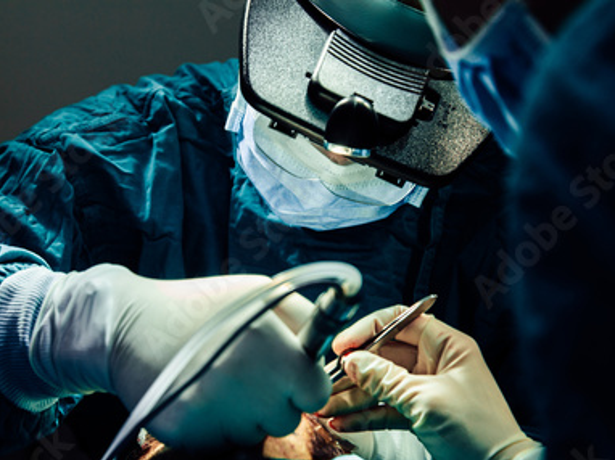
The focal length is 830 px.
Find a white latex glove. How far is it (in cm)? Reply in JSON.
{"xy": [153, 330], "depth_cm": 53.5}
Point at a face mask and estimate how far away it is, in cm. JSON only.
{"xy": [311, 177], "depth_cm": 67.6}
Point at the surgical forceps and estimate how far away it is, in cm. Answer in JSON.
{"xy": [382, 335], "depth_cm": 61.2}
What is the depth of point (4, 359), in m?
0.569
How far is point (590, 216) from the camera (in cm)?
37.4
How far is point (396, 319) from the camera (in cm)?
62.2
